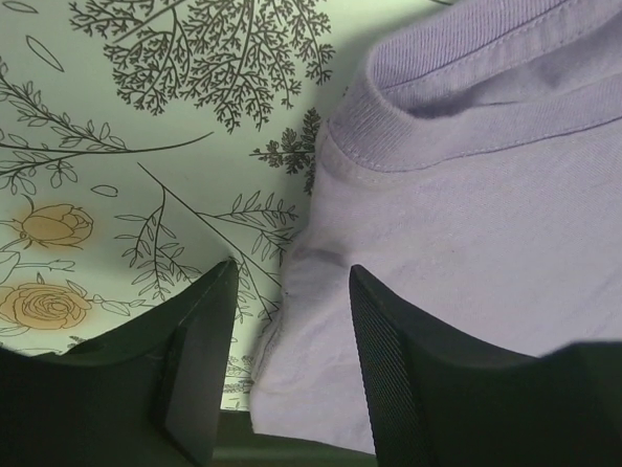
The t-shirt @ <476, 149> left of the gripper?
no
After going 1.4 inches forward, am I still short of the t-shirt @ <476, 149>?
no
